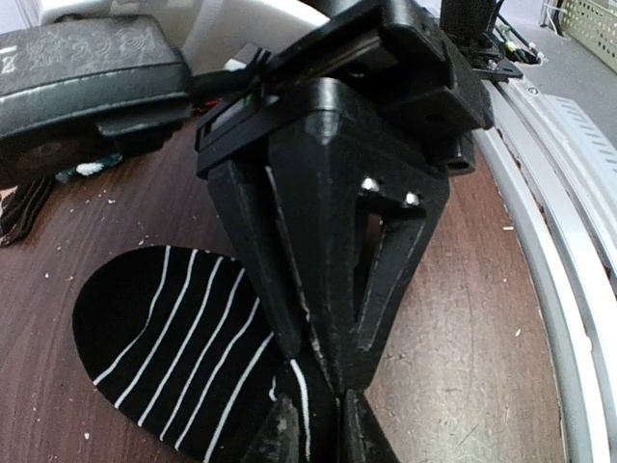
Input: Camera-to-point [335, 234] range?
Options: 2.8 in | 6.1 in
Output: 2.8 in
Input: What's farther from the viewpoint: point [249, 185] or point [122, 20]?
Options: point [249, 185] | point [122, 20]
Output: point [249, 185]
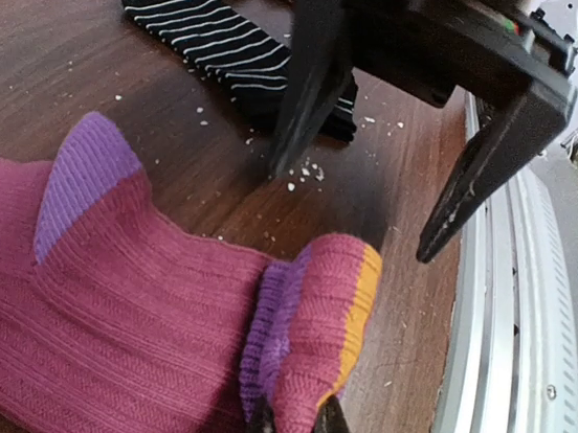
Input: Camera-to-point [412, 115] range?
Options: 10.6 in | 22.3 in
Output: 10.6 in
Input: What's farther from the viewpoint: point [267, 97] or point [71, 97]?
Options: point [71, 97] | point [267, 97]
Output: point [267, 97]
